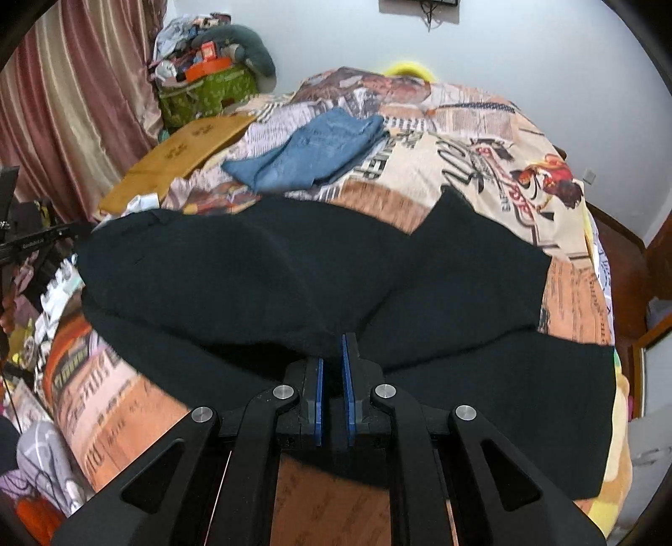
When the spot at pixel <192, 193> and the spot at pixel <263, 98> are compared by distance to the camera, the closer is the spot at pixel <192, 193>.
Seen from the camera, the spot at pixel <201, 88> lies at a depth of 1057 millimetres.
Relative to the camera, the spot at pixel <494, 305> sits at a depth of 201 millimetres.
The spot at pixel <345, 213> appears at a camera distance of 269 millimetres.
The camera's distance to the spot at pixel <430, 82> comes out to 552 millimetres.
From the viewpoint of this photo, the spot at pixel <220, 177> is 442 millimetres away.
